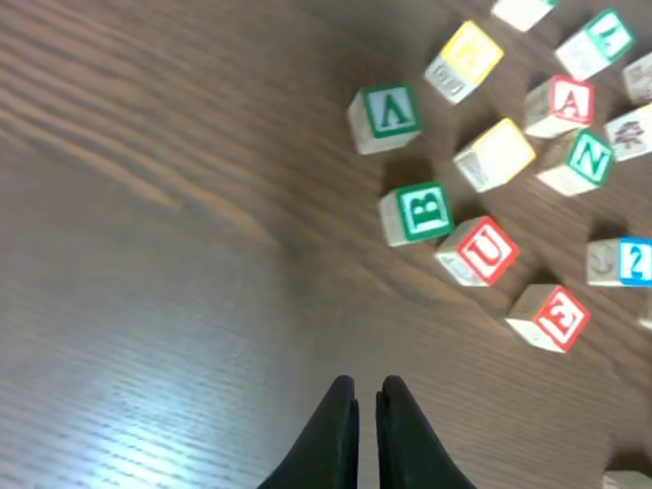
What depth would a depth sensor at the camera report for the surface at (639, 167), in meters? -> 0.307
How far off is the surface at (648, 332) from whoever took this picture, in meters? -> 0.296
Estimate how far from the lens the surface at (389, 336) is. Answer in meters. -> 0.265
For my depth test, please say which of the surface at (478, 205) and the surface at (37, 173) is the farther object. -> surface at (478, 205)
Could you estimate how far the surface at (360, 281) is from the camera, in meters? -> 0.265
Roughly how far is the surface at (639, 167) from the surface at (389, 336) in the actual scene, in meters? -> 0.228
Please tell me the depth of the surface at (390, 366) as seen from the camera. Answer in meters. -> 0.264
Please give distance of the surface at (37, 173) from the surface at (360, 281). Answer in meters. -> 0.182
